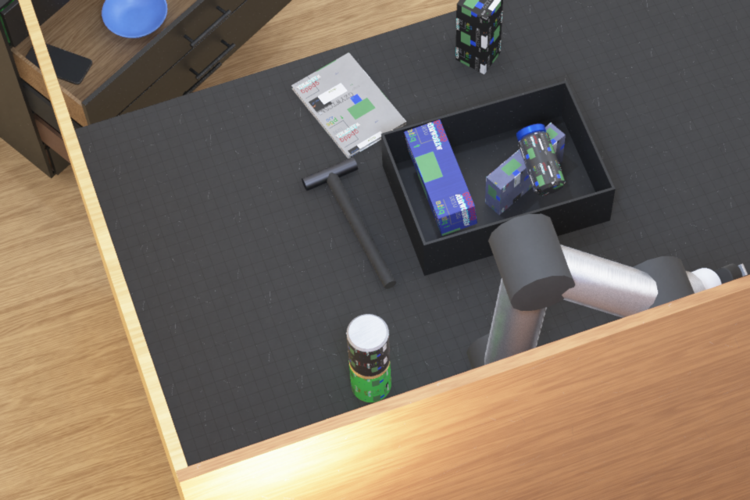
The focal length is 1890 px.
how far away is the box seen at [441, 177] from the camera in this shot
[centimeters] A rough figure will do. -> Measured from the camera, the box seen at [441, 177] is 354 centimeters away.
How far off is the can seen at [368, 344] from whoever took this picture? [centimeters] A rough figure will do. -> The can seen at [368, 344] sits 329 centimeters from the camera.
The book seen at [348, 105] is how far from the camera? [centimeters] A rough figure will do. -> Measured from the camera, the book seen at [348, 105] is 379 centimeters away.
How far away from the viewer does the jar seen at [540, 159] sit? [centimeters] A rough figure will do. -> The camera is separated from the jar seen at [540, 159] by 355 centimeters.
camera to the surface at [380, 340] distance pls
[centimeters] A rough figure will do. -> The camera sees the surface at [380, 340] at a depth of 330 centimeters.
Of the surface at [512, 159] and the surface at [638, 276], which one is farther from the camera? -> Comparing how far the surface at [638, 276] and the surface at [512, 159] are from the camera, the farther is the surface at [512, 159].
